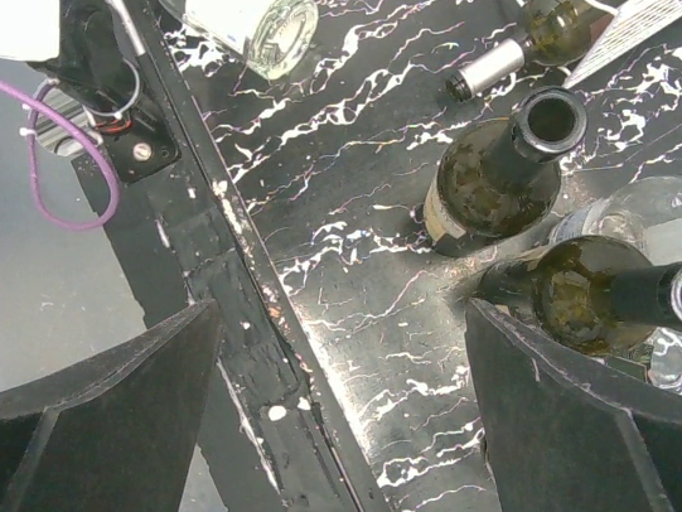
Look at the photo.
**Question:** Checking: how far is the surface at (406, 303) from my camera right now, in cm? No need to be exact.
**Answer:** 49 cm

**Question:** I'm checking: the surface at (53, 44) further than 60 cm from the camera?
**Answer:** no

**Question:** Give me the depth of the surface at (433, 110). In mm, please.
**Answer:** 498 mm

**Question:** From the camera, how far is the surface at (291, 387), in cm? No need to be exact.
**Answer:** 49 cm

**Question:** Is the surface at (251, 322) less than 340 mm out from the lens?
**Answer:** no

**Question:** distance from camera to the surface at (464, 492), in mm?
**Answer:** 468 mm

